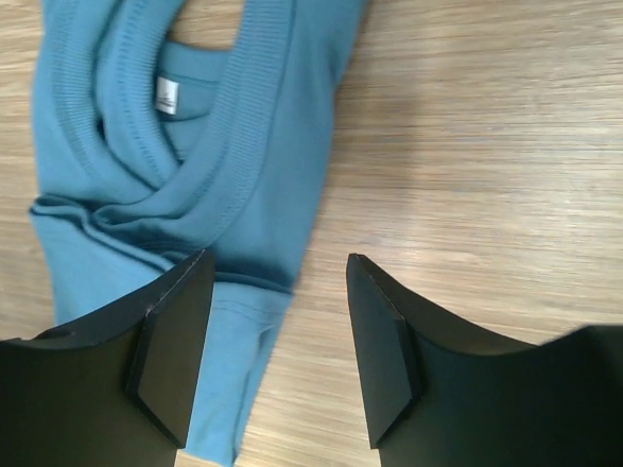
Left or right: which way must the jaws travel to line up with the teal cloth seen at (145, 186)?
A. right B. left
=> B.
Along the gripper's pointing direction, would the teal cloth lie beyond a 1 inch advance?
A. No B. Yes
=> B.
